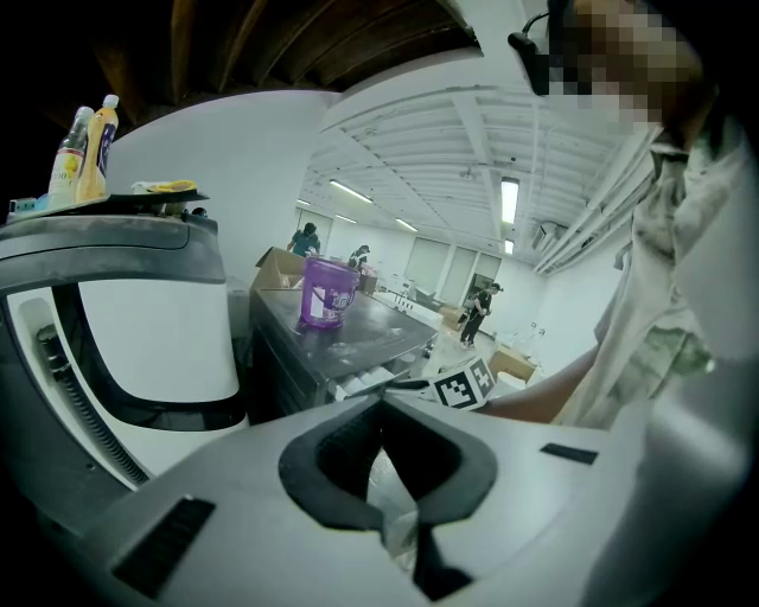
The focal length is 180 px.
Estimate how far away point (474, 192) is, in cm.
259.9
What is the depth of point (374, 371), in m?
0.401
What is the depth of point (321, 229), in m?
5.155
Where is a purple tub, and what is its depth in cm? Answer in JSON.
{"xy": [326, 291], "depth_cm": 46.1}
